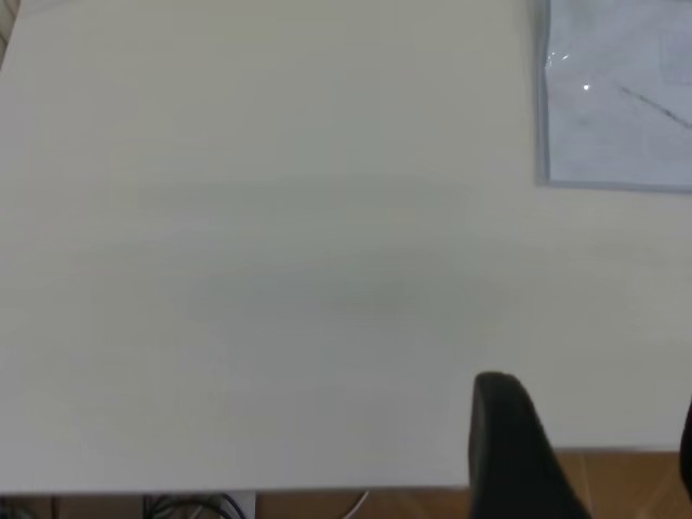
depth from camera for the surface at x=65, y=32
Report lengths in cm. 61.8 centimeters
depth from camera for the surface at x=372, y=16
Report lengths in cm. 62.9 centimeters
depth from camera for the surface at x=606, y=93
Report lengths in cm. 59.2 centimeters
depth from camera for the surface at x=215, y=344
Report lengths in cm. 49.2 centimeters
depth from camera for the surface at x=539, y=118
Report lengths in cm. 58.2 centimeters
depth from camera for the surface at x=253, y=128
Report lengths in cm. 57.6 centimeters
